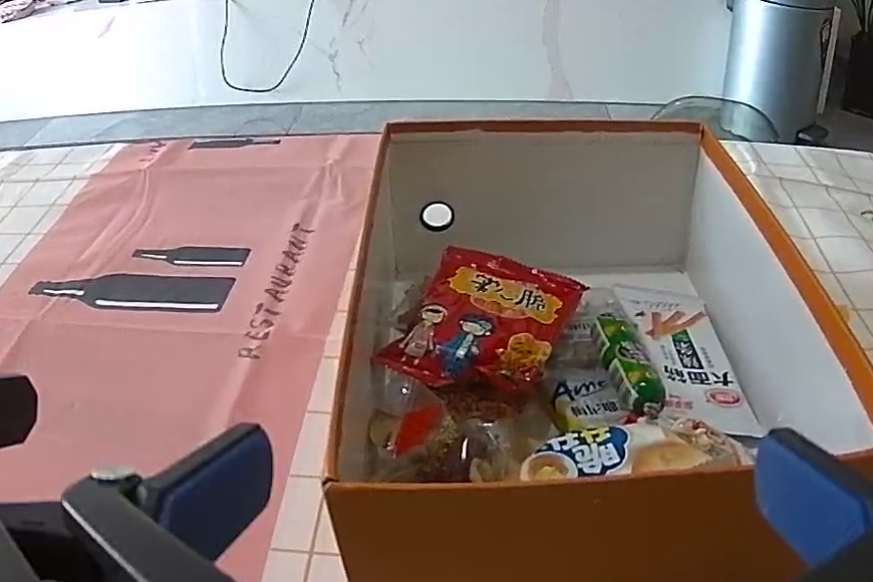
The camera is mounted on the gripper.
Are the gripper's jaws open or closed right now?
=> Open
Teleop here, how wide is the snacks at x=519, y=372 so I can set the jaws, in cm?
=> 8.0
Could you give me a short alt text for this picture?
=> A robot gripper faces an open orange box of assorted packaged snacks on a table with a checked cover.
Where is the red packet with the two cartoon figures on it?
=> It is inside the box, lying on top of other snack packets.
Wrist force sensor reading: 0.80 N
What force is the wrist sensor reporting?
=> 0.80 N
